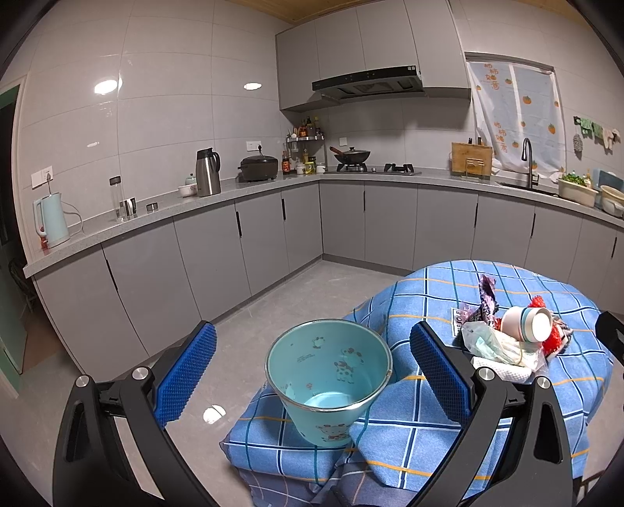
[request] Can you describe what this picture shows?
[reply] A kitchen with grey cabinets along the walls, and in front a table draped in a blue cloth holding a bucket and a pile of crumpled rubbish, with two black gripper arms in the foreground.
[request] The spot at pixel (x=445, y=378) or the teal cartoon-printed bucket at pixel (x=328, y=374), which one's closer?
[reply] the spot at pixel (x=445, y=378)
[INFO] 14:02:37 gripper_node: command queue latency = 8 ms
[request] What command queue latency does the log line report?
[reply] 8 ms
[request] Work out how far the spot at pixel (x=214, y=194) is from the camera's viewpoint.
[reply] 1.18 meters
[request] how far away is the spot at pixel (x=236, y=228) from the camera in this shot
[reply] 1.34 meters
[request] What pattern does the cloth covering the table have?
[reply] A plaid check pattern
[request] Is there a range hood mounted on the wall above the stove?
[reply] Yes, there is.
